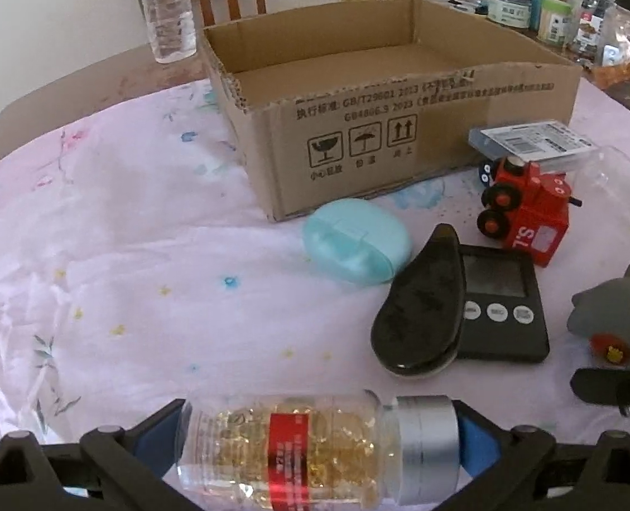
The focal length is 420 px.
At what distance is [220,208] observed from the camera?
0.260m

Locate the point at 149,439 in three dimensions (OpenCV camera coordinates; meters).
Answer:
(-0.047, 0.051, 0.102)

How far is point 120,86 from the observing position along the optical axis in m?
0.469

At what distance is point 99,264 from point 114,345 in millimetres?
65

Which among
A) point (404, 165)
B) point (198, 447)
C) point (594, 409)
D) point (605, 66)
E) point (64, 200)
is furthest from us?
point (605, 66)

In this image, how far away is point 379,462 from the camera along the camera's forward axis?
0.111 metres

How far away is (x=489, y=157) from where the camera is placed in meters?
0.235

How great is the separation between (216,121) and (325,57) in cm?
15.2

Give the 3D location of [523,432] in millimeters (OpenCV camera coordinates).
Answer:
(55, 45, 92)

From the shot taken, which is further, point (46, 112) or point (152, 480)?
point (46, 112)

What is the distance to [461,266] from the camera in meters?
0.191

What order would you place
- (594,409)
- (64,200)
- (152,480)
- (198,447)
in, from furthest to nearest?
(64,200) → (594,409) → (198,447) → (152,480)

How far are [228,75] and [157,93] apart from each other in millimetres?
225

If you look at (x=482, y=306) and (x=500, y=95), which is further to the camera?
(x=500, y=95)

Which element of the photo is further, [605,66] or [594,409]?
[605,66]

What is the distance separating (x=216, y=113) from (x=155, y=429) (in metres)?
0.313

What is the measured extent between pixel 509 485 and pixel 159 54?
595 millimetres

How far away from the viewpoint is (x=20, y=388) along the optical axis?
0.174 m

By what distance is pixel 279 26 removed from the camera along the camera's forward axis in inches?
15.09

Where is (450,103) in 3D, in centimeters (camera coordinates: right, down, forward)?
(7.9, -9.2, 22.8)

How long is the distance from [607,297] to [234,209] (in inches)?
8.49

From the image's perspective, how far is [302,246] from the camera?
0.759 feet

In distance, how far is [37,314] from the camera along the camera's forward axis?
209 millimetres
